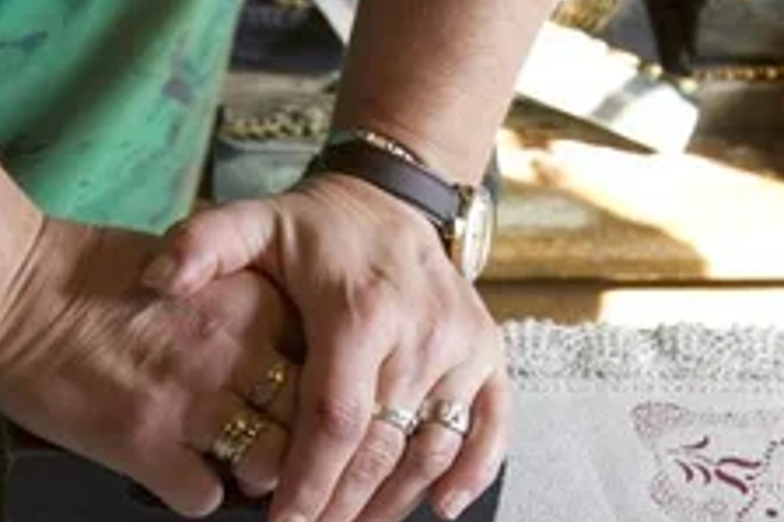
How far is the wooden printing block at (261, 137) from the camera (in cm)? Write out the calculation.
Endpoints: (262, 72), (262, 197)
Physical size ≈ 11.6 cm
Size in pixels = 197 - 72 = 125 px
Focal length ≈ 2030 px
Distance from the camera = focal length * physical size / size in pixels = 2030 * 11.6 / 125 = 188.4 cm
